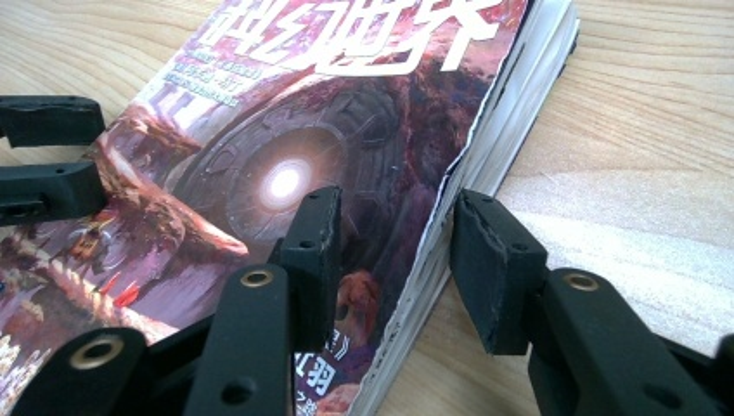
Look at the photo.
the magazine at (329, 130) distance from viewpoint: 126 mm
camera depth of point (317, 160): 121 mm
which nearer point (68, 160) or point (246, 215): point (246, 215)
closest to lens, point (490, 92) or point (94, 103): point (490, 92)
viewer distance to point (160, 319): 128 mm
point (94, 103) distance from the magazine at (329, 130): 133 mm
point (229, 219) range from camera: 139 mm
